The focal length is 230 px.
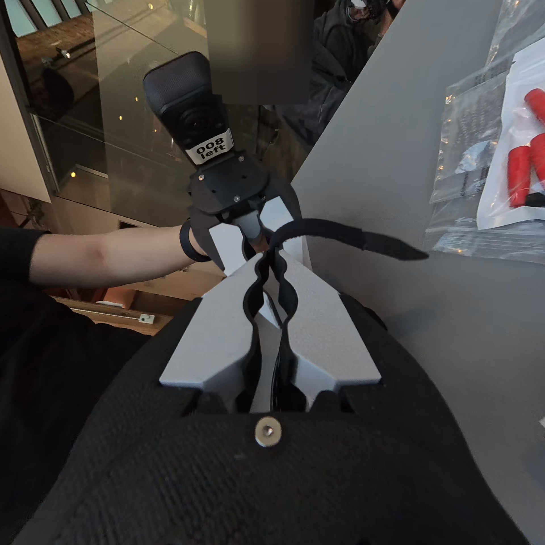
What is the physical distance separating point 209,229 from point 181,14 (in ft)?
7.27

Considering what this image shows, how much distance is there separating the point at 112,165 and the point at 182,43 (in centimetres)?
131.2

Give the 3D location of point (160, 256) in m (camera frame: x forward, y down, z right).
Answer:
(0.354, -0.024, -0.173)

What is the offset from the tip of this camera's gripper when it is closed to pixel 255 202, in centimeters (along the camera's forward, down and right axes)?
(4.6, -4.8, -1.3)

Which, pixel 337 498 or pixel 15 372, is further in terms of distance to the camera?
pixel 15 372

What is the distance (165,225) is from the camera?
9.980 ft

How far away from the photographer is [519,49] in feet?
0.52

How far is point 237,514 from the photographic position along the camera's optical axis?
0.04m

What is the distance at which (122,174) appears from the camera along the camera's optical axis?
2.42m

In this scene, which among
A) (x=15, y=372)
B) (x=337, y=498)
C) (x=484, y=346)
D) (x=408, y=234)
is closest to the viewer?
(x=337, y=498)

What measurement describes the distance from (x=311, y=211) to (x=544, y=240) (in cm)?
28.5

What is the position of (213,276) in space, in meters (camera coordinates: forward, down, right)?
(4.979, 0.077, -1.282)

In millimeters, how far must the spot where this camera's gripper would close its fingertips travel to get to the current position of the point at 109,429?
117

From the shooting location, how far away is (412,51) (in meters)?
0.26

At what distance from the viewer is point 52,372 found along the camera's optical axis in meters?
0.30

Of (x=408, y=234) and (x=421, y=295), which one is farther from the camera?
(x=408, y=234)

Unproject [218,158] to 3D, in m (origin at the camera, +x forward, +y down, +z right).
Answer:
(0.208, -0.104, -0.049)

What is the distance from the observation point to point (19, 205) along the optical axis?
3138 millimetres

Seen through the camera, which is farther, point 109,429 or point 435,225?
point 435,225

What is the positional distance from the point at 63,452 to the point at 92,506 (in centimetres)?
35.3

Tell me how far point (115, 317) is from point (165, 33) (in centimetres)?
230.2

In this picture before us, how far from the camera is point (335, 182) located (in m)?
0.34

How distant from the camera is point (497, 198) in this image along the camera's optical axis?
0.14 metres

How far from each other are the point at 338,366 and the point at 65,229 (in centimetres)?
510.5

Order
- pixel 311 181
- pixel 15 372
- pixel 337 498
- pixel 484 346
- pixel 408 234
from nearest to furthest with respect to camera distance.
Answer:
pixel 337 498 → pixel 484 346 → pixel 408 234 → pixel 15 372 → pixel 311 181

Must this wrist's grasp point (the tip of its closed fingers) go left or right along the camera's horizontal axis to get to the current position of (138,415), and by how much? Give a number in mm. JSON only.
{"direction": "left", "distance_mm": 32}

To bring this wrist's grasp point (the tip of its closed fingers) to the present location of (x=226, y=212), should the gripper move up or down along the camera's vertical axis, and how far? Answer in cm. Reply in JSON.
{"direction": "up", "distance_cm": 4.0}
